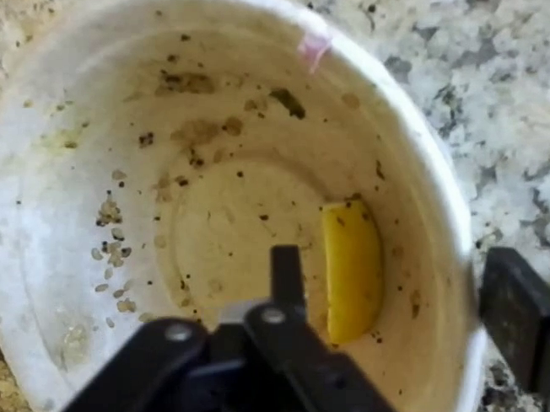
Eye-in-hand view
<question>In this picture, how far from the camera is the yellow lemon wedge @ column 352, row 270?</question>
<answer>22.1 centimeters</answer>
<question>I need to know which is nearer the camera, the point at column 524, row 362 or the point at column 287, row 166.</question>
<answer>The point at column 524, row 362</answer>
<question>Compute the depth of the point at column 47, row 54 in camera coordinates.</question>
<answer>20.2 centimeters</answer>
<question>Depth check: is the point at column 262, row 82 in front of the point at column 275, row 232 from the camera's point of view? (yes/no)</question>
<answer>Yes</answer>
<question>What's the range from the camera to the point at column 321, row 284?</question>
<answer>24.2 centimeters</answer>
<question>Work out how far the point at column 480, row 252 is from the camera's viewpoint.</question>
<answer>23.0 centimeters</answer>
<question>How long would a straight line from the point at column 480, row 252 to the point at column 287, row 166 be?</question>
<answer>8.0 centimeters</answer>
